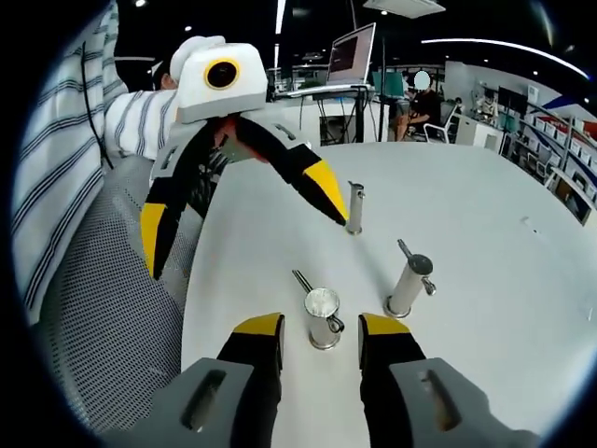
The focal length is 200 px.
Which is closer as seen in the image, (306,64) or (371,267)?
(371,267)

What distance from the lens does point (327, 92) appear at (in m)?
0.475

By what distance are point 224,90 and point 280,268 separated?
0.583ft

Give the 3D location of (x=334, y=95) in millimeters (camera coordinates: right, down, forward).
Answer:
(76, -437, 542)

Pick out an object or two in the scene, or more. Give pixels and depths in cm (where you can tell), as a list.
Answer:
- monitor (352, 55)
- seated person (428, 111): 173.8 cm

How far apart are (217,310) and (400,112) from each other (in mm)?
2542

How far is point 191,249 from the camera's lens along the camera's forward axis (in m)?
0.249

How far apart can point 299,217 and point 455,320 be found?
0.745 ft

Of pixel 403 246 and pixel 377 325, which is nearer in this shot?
pixel 377 325

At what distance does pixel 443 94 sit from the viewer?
3492 mm

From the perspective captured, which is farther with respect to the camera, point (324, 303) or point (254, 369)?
point (324, 303)

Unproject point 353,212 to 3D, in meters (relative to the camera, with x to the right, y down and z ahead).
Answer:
(0.047, -0.018, 0.218)

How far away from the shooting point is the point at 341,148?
49.2cm

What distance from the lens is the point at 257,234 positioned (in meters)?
0.250

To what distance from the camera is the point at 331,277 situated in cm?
19.2

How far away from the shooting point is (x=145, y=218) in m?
0.094

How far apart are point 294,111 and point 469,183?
176.5 cm

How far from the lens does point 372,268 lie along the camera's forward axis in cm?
19.6
